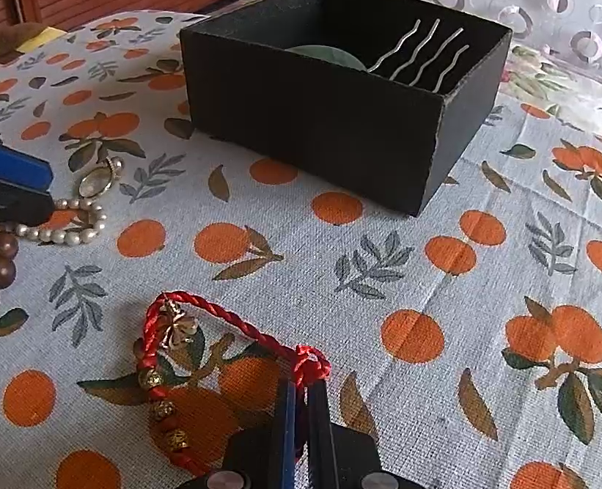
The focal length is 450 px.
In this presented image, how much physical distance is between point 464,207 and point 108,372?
15.7 centimetres

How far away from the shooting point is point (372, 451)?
0.087 metres

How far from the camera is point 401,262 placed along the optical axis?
16.7 centimetres

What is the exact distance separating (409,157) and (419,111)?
0.067 feet

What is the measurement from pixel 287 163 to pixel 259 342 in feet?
0.308

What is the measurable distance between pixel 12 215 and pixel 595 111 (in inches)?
44.19

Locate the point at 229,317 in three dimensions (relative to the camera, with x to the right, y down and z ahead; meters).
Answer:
(-0.023, 0.024, 0.144)

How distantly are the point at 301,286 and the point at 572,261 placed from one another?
118mm

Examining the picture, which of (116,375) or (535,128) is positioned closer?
(116,375)

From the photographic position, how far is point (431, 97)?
0.470 ft

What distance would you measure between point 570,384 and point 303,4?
0.247 metres

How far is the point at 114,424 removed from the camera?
4.70 inches

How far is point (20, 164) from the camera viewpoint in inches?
7.02

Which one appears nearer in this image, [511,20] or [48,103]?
[48,103]

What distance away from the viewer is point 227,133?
21.6 centimetres

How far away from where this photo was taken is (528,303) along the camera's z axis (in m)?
0.154

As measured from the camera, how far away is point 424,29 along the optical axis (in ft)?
0.773

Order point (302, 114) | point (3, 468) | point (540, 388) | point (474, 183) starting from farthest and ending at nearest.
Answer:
point (474, 183), point (302, 114), point (540, 388), point (3, 468)

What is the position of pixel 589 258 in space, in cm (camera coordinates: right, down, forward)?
(12.9, 0.4, 17.2)

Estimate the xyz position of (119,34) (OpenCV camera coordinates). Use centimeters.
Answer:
(-16.3, -19.4, 35.6)

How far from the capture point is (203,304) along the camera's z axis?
0.147 m

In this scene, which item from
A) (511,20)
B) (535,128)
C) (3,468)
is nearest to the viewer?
(3,468)

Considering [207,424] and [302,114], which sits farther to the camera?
[302,114]
